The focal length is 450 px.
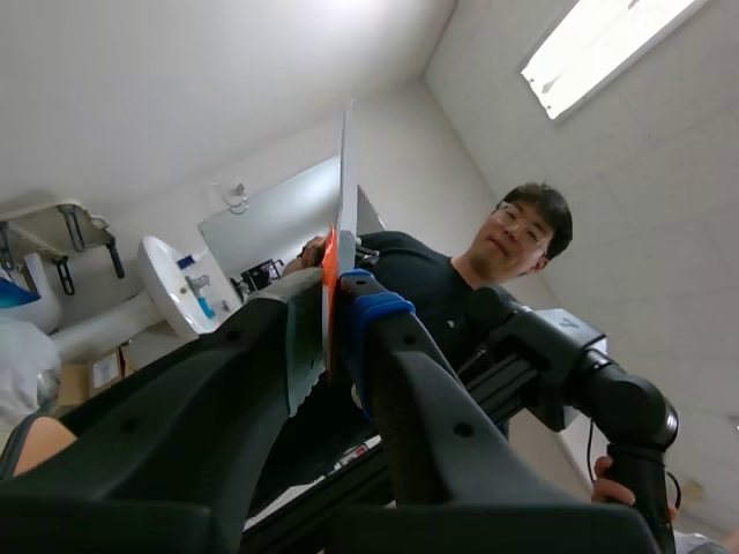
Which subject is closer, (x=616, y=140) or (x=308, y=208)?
(x=616, y=140)

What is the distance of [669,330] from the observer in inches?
75.20

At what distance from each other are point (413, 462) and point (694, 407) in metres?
2.48

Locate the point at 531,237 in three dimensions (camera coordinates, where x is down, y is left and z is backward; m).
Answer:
(-0.079, -0.331, -0.964)

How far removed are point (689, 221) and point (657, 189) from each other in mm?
152

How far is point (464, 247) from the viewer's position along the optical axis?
2.63 metres

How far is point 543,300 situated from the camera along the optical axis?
2574 millimetres

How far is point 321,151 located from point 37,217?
136.7 centimetres

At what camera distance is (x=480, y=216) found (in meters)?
2.66

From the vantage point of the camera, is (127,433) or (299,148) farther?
(299,148)

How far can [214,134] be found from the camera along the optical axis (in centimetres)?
207.7

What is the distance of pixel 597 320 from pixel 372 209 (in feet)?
4.40

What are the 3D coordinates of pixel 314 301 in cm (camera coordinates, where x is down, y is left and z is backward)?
(0.7, 1.5, -11.0)

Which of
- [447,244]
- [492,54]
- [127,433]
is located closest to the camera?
[127,433]

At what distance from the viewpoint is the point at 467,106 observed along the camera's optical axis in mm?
2389

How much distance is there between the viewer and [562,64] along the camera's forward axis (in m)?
1.69

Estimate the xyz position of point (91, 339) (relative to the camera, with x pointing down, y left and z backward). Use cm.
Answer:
(30.1, 130.7, -205.0)

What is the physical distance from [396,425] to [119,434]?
44 millimetres

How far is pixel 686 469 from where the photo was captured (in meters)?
2.29

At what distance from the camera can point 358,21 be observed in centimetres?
181.9

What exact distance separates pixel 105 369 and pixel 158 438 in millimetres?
2224

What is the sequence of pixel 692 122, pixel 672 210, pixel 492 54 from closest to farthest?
pixel 692 122
pixel 672 210
pixel 492 54

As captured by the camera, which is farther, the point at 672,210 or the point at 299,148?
the point at 299,148
